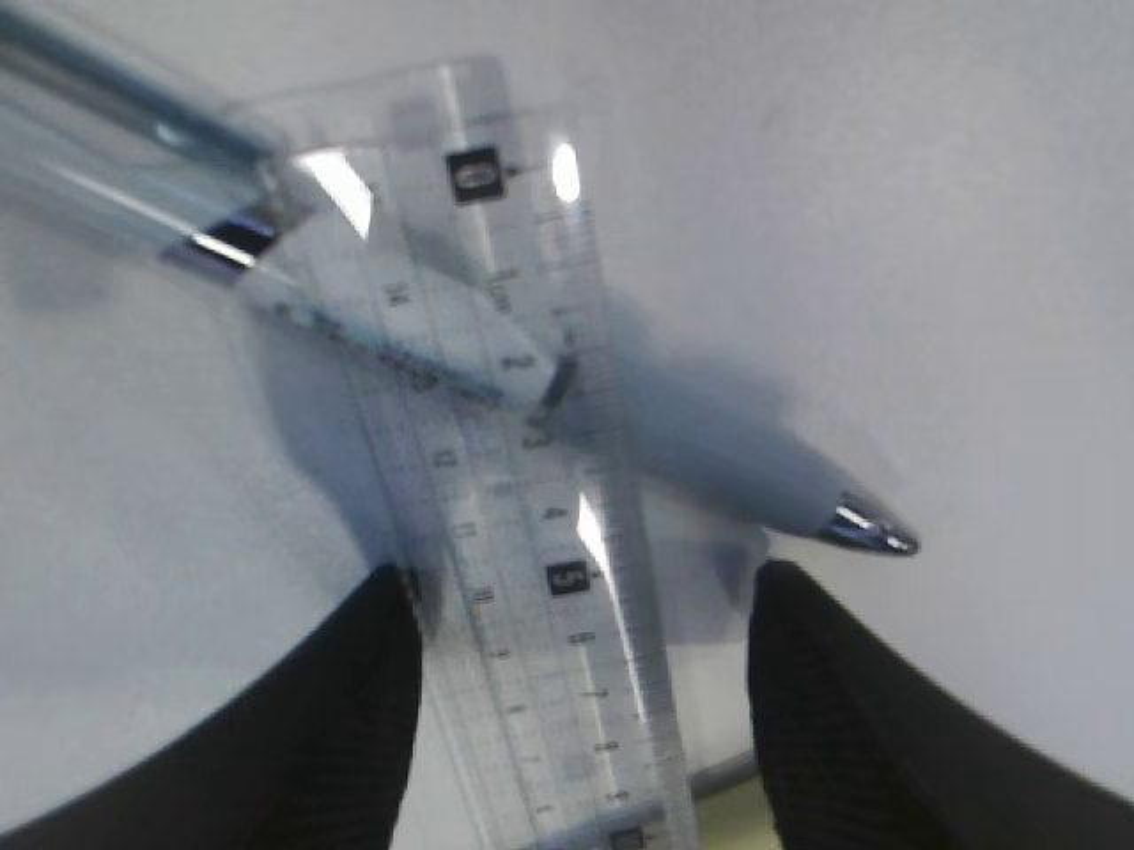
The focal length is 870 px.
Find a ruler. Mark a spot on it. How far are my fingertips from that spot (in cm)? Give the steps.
Where the fingertips would meet: at (585, 626), depth ≈ 12.0 cm
Ruler: at (518, 509), depth ≈ 10.7 cm
Forward = object depth - fingertip depth = 10.7 - 12.0 = -1.3 cm
Right of the fingertips ≈ -0.9 cm
Down from the fingertips ≈ -1.8 cm
Distance = √(forward² + right² + down²) = √((-1.3)² + (-0.9)² + (-1.8)²) = 2.4 cm
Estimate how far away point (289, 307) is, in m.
0.088
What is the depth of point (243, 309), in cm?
9.5
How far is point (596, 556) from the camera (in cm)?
11.1
